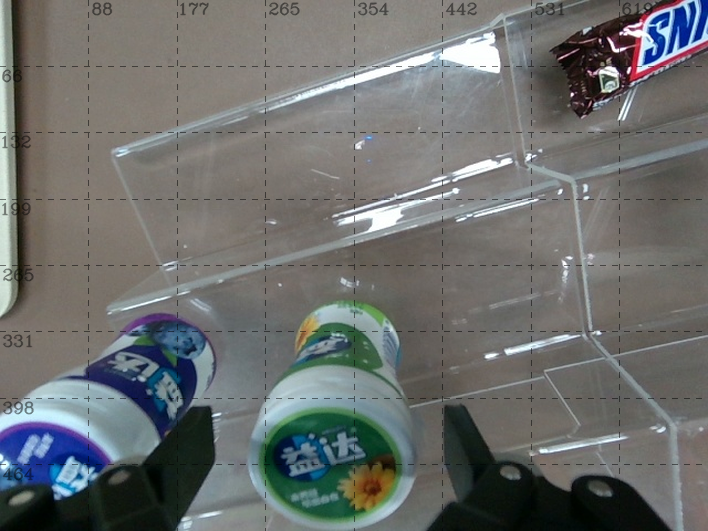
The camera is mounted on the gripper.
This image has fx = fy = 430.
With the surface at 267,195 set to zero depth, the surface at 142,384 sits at -11.9 centimetres.
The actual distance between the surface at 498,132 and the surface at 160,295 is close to 25.0 centimetres.
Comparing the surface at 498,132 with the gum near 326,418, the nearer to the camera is the gum near 326,418.
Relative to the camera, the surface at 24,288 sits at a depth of 31.3 centimetres.
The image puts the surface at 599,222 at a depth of 27.3 centimetres.
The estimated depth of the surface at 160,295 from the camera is 29.8 centimetres.
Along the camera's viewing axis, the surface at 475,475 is 10.4 centimetres out.
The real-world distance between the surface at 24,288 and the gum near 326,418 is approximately 30.1 centimetres.
